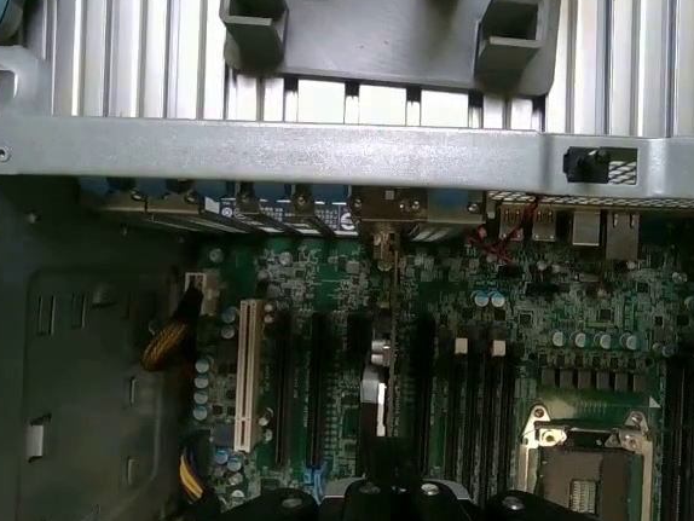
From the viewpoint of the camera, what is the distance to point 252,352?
0.897ft

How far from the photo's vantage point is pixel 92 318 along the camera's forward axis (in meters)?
0.19

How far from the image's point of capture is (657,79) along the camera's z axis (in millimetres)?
301

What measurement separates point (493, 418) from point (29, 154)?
25.3cm

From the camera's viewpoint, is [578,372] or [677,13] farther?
[677,13]

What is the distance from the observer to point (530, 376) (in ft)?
0.90

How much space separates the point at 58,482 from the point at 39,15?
299 mm

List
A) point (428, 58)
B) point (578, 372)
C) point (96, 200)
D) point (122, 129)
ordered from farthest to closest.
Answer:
point (428, 58) > point (578, 372) > point (96, 200) > point (122, 129)

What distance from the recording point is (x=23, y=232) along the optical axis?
0.15 metres

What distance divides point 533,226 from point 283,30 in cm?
19.1

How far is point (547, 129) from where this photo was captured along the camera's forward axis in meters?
0.30

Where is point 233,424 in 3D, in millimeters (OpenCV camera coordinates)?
(-66, 97, 279)

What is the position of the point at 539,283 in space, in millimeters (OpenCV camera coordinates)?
(112, 13, 274)

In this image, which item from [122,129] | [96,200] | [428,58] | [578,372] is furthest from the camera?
[428,58]

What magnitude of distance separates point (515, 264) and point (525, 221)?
0.082 feet

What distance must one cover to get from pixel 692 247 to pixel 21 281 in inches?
12.92

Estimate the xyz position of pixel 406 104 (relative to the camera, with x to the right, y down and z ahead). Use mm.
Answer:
(38, -100, 306)

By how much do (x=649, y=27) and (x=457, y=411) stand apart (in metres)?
0.27

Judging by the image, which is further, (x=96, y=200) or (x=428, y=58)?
(x=428, y=58)

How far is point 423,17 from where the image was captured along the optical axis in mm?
302

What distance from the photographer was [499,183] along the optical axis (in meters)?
0.13

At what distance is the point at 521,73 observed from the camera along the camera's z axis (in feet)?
0.95

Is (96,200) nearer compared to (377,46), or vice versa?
(96,200)
